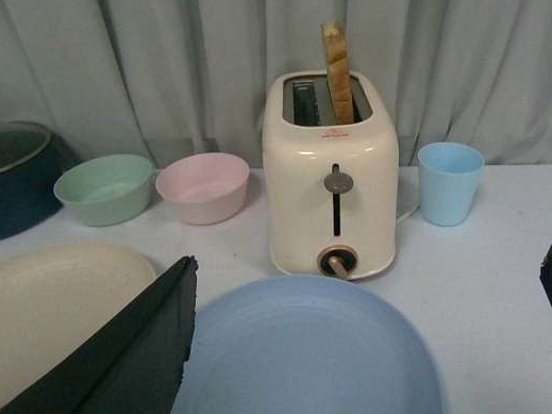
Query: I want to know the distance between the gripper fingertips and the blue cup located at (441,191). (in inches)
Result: 16.0 inches from the fingertips.
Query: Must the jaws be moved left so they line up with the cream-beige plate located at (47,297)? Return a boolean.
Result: true
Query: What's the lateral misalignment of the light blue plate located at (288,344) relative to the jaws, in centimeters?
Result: That's 3.5 centimeters left.
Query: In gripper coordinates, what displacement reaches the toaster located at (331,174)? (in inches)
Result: The hand-frame displacement from the fingertips to the toaster located at (331,174) is 0.1 inches right, 4.6 inches down and 9.0 inches forward.
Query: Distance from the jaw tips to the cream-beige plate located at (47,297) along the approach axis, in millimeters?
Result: The cream-beige plate located at (47,297): 222 millimeters.
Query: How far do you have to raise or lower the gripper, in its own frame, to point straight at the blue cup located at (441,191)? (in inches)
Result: For the arm to point straight at the blue cup located at (441,191), its up/down shift in the gripper frame is 7.9 inches down.
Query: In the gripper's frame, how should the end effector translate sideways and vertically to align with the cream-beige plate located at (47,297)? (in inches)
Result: Move the gripper 11.1 inches left and 10.2 inches down.
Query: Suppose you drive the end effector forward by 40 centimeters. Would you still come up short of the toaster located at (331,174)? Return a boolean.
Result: false
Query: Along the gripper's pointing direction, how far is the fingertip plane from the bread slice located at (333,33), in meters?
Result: Looks like 0.340 meters.
